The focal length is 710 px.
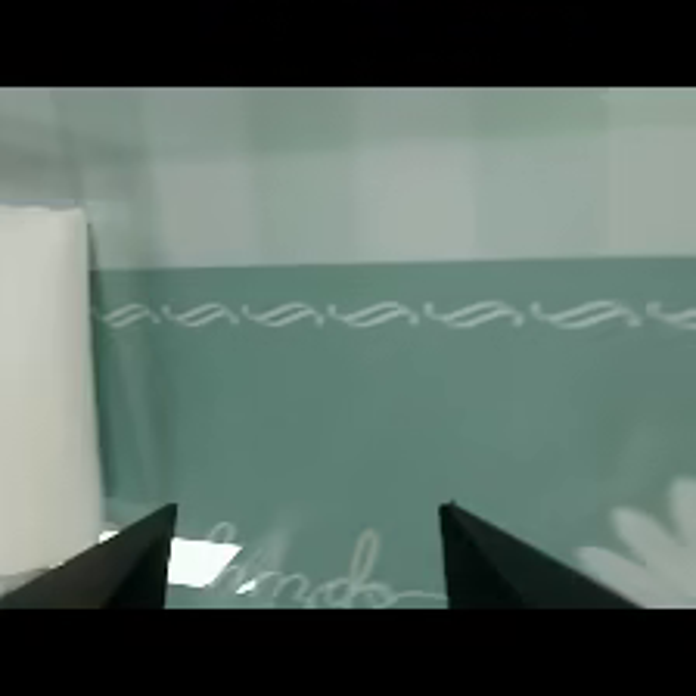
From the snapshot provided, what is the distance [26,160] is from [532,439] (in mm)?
230

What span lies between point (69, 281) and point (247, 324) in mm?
78

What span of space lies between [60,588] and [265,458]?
0.168 meters

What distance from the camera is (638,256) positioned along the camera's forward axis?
0.767ft

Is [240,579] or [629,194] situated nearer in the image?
[629,194]

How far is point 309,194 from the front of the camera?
0.859ft

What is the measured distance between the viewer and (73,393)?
312 millimetres

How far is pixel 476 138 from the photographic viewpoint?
0.239m

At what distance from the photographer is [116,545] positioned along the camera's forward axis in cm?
16.2

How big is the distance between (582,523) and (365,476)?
0.084m

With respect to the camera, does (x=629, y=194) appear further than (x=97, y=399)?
No

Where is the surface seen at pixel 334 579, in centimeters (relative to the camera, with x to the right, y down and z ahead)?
(1.4, 8.4, 31.0)

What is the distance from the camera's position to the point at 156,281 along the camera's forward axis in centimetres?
29.3

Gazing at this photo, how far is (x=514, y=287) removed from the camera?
24.9 centimetres

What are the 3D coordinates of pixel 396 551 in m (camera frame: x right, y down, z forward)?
(0.039, 0.068, 0.295)

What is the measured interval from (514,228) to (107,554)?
17.1 centimetres

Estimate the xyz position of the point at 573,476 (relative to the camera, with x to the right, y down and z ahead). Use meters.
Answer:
(0.099, 0.033, 0.261)

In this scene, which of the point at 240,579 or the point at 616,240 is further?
the point at 240,579

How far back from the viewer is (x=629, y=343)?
9.51 inches

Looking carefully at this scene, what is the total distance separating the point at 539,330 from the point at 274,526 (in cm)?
13.9

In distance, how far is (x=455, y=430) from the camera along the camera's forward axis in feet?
0.888
